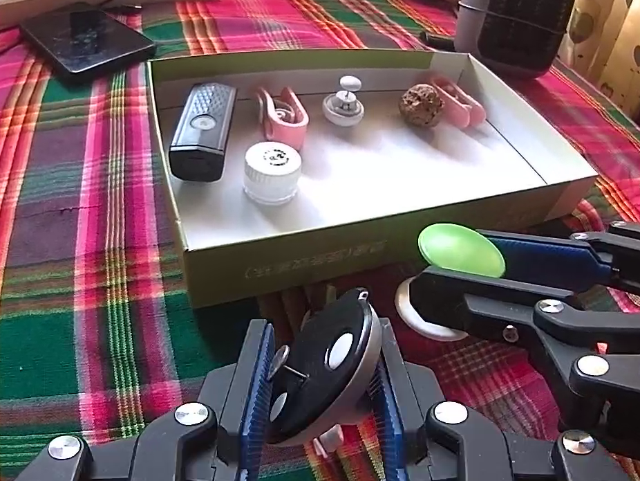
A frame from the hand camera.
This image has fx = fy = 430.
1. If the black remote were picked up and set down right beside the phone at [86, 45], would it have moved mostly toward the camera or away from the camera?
away from the camera
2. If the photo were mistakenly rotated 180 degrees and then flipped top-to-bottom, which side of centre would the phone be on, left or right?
right
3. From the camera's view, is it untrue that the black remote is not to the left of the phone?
no
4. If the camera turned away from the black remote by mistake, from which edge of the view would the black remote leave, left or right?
left
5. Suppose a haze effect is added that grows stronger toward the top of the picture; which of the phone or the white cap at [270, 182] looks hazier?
the phone
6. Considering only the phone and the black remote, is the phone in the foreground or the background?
the background
